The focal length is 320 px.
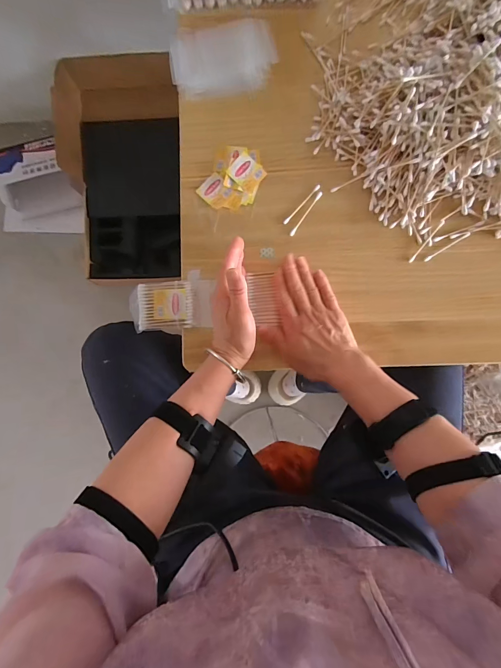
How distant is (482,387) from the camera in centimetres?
85.3

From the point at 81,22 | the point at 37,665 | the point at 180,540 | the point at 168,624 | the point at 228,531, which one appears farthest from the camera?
the point at 81,22

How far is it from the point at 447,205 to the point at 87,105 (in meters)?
1.137

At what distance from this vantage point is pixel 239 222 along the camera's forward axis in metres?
0.462

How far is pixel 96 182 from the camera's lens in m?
1.051

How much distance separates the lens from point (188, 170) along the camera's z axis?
47.1 cm

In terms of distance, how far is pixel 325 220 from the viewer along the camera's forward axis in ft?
1.518

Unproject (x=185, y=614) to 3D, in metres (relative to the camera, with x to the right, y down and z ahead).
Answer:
(-0.043, 0.186, 0.215)

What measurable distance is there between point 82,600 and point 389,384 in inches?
12.73

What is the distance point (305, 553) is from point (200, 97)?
22.54 inches

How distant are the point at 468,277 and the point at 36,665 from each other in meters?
0.571

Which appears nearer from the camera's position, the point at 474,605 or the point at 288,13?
the point at 474,605

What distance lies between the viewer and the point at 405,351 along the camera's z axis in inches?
18.01

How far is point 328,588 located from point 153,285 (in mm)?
382

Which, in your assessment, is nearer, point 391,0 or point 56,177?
point 391,0

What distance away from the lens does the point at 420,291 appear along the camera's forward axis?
0.457 meters

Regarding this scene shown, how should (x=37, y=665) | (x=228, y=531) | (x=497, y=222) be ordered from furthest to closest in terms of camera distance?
1. (x=497, y=222)
2. (x=228, y=531)
3. (x=37, y=665)

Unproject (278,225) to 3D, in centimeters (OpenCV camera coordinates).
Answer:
(4.0, -15.4, 46.0)

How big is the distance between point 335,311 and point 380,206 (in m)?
0.168

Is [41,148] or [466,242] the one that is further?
[41,148]

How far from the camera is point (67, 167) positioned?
1038mm

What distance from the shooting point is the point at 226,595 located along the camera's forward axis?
0.762 feet

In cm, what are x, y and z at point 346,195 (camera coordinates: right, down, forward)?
(13.7, -19.7, 46.1)
